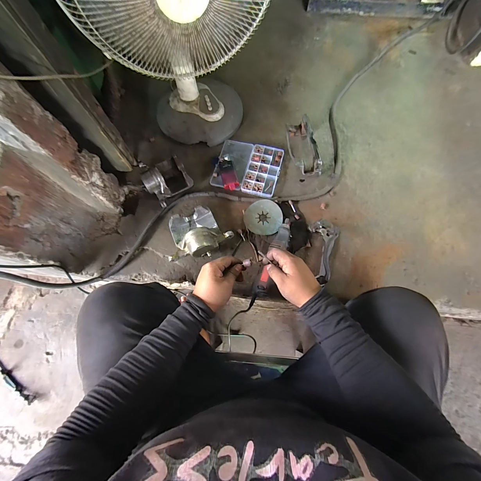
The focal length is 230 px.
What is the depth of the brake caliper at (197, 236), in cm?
61.3
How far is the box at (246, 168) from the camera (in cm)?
70.4
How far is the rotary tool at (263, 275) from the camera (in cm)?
58.7
